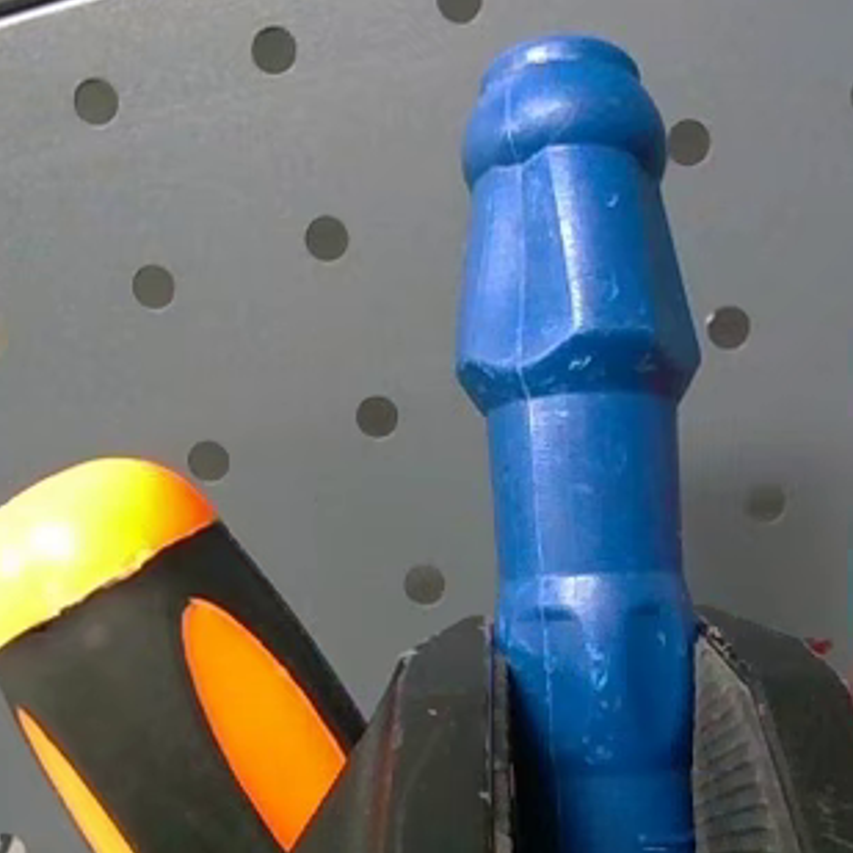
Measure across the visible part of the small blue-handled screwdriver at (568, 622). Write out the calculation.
Actual size ≈ 1.6 cm
Edge pixels: (497, 624), (693, 620)
Size in pixels = sqrt((693 - 497)^2 + (624 - 620)^2) = 196 px
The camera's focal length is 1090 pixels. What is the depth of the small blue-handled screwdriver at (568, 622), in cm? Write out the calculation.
Distance = focal length * actual size / size in pixels = 1090 * 1.6 / 196 = 8.9 cm
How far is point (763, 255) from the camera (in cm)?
17.7
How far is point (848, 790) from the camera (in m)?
0.07
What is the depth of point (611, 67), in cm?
9.8
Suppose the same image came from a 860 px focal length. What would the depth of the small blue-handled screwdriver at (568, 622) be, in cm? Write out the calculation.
Distance = focal length * actual size / size in pixels = 860 * 1.6 / 196 = 7.0 cm
